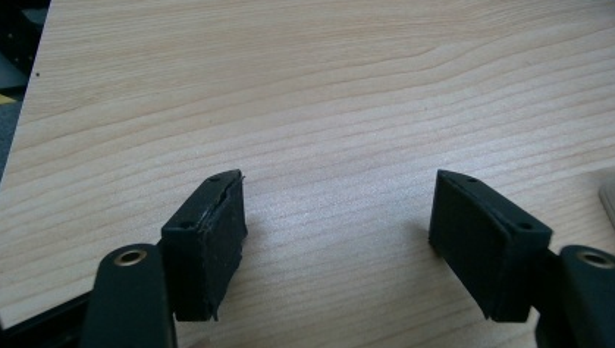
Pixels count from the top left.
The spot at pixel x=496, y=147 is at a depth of 12.5 cm.
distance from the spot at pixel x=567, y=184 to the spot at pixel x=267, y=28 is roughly 14.8 cm
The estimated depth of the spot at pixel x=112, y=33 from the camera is 16.5 cm.
